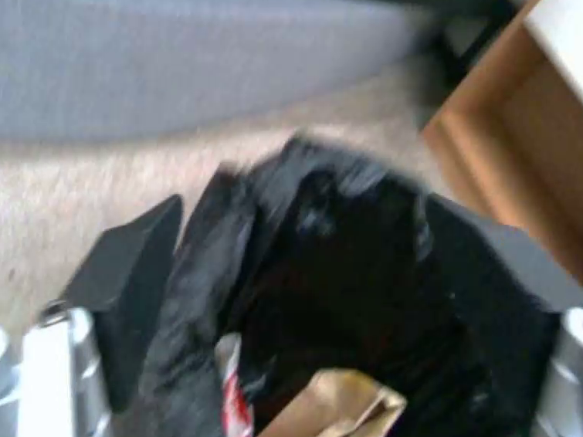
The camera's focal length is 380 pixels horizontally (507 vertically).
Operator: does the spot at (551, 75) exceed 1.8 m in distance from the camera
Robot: no
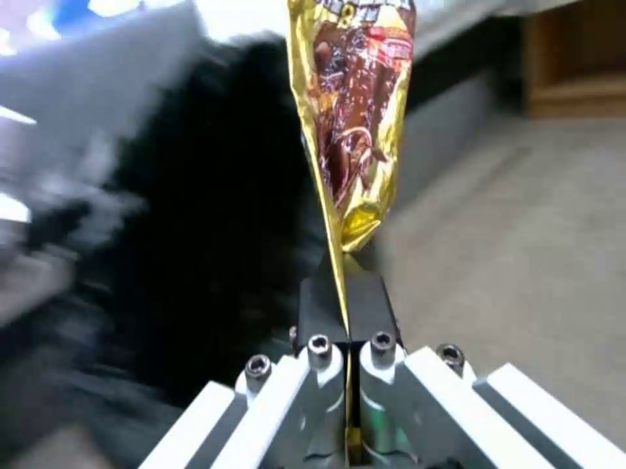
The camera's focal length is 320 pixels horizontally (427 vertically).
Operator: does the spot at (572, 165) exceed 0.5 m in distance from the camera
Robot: yes
